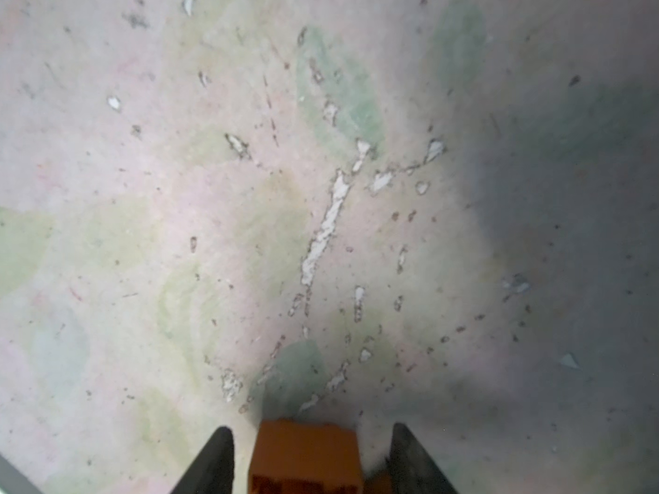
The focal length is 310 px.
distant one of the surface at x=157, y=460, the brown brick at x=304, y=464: the surface at x=157, y=460
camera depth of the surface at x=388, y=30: 8.4cm
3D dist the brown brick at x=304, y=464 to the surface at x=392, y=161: 8.3cm
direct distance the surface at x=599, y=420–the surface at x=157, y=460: 15.3cm
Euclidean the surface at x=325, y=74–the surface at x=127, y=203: 6.6cm
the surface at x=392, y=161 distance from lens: 9.1cm
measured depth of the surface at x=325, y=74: 8.6cm
